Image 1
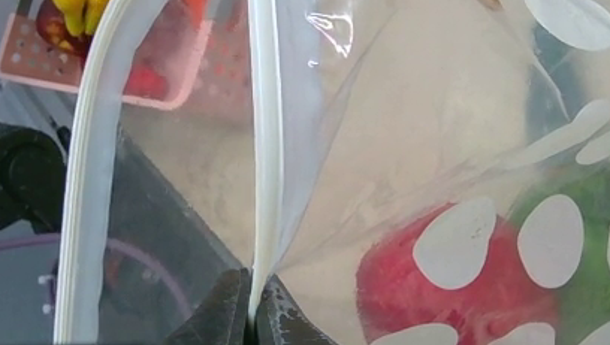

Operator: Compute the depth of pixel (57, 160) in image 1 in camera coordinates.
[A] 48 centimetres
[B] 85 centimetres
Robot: A
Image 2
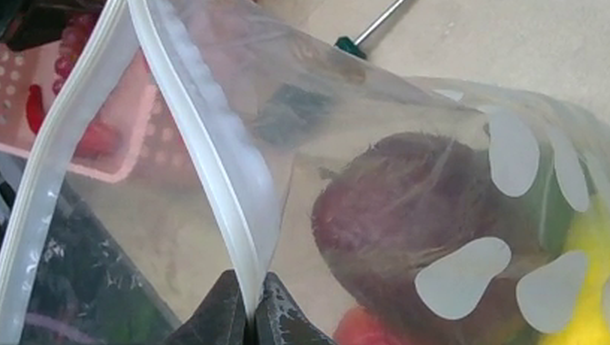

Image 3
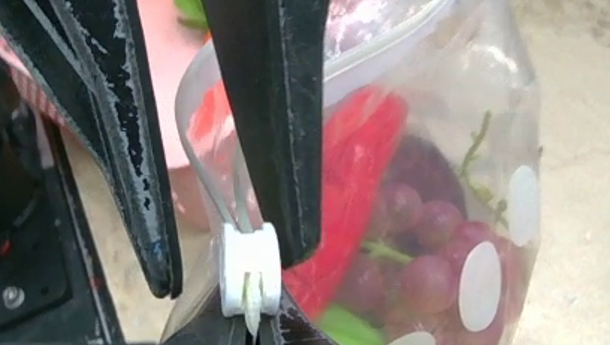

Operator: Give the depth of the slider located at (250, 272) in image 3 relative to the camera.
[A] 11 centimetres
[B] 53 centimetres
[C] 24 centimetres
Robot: A
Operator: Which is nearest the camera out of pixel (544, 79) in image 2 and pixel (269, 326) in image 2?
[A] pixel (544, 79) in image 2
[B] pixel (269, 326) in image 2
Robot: B
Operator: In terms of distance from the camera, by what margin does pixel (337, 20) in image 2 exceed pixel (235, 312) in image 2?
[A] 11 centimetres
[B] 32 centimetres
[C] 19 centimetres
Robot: B
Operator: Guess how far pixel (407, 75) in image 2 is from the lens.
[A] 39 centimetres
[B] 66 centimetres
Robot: A
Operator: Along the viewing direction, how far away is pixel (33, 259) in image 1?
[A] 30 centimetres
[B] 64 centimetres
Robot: B
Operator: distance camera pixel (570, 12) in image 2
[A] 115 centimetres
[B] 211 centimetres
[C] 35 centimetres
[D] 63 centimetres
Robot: C
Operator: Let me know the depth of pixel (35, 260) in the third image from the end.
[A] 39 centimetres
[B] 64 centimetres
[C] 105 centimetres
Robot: B
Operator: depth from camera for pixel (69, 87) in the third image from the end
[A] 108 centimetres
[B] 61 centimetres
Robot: B
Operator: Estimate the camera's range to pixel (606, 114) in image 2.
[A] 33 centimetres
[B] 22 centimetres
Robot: A
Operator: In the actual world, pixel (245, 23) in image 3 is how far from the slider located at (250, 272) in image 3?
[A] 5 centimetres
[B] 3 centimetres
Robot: A
